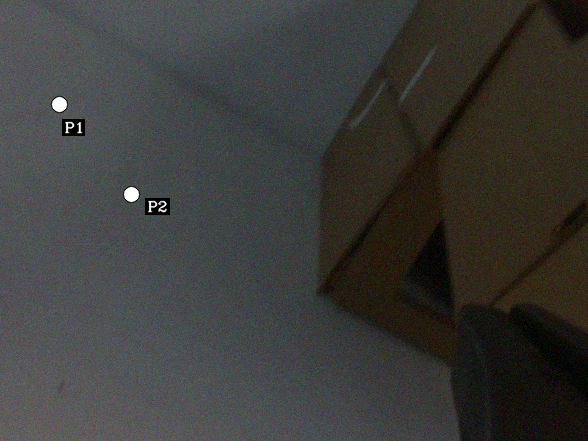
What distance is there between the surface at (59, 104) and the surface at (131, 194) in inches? 4.5
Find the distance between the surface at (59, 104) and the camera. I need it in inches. 18.3
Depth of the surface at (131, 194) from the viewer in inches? 16.4
